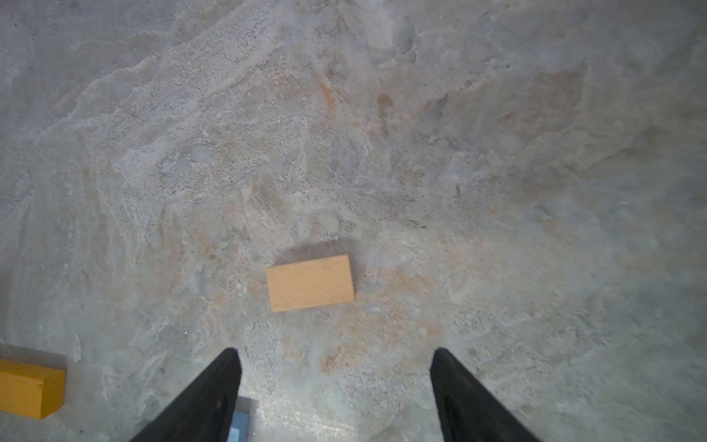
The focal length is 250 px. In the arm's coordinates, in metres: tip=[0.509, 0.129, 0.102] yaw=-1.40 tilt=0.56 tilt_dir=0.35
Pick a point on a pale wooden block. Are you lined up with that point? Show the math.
Pale wooden block: pixel (315, 283)
Going straight down, the gripper lands at: (353, 307)
Gap right in the picture ~ -0.025 m
Gap up in the picture ~ 0.018 m
Picture right, in the arm's axes = (cos(yaw), sin(yaw)) = (cos(-1.40), sin(-1.40)) = (0.170, -0.985)
Picture up, in the arm's axes = (-sin(yaw), cos(yaw)) = (0.985, 0.170)
Move = gap right * picture right + gap up * picture up = -0.025 * (0.170, -0.985) + 0.018 * (0.985, 0.170) = (0.013, 0.028) m
Target = tip + move = (0.509, 0.129) + (0.013, 0.028) = (0.522, 0.157) m
Distance to move = sqrt(0.013**2 + 0.028**2) = 0.031 m
Lined up (within 0.02 m)? 0.031 >= 0.02, so no
